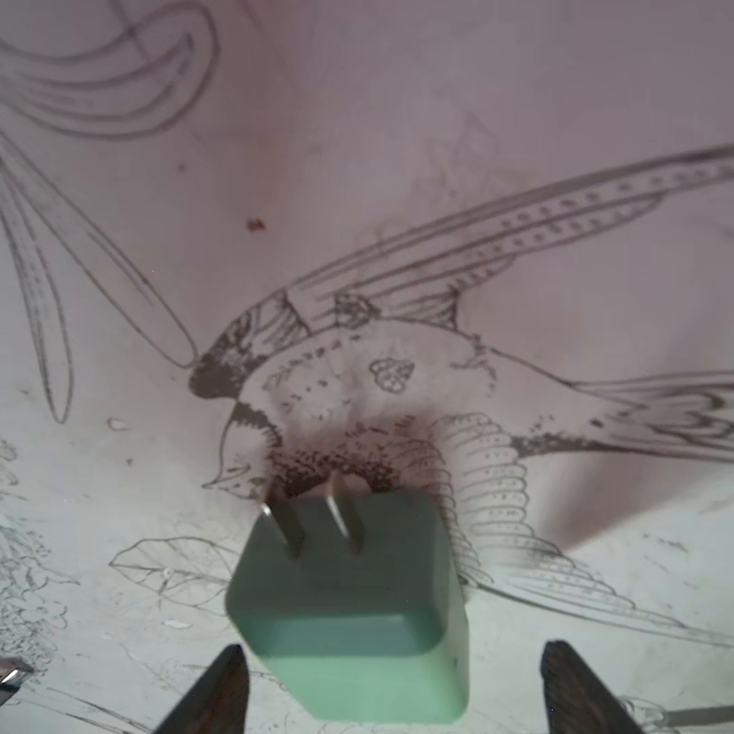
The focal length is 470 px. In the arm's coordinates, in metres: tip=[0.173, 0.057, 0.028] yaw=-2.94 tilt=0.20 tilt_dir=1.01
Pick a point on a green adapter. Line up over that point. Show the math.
Green adapter: pixel (353, 618)
Going straight down, the gripper lands at: (397, 673)
Offset right in the picture ~ -0.007 m
Offset up in the picture ~ 0.021 m
Picture right, in the arm's axes = (cos(yaw), sin(yaw)) = (cos(-2.94), sin(-2.94)) = (-0.980, -0.200)
Picture up, in the arm's axes = (-sin(yaw), cos(yaw)) = (0.200, -0.980)
Move = offset right * picture right + offset up * picture up = -0.007 * (-0.980, -0.200) + 0.021 * (0.200, -0.980) = (0.011, -0.019) m
Target = tip + move = (0.173, 0.057) + (0.011, -0.019) = (0.184, 0.038) m
Length of the move = sqrt(0.011**2 + (-0.019)**2) = 0.022 m
Lined up before moving (within 0.02 m)? 0.022 >= 0.02, so no
